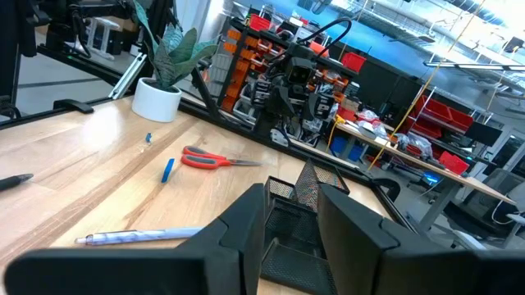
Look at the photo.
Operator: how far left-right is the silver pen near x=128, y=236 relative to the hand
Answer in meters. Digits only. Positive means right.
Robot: -0.153
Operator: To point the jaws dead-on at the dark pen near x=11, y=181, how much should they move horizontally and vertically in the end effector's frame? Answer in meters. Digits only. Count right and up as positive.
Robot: -0.279, -0.075
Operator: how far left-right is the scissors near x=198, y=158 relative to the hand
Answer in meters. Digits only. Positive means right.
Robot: -0.135
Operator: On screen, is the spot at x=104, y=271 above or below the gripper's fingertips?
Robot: below
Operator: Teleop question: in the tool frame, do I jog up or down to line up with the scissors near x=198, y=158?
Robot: down
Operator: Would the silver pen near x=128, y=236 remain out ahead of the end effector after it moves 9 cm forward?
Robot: yes
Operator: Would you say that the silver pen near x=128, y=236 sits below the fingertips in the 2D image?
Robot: yes
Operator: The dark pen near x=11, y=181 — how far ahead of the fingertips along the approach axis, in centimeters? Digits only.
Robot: 15.1
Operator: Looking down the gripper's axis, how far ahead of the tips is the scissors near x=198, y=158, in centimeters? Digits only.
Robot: 36.2
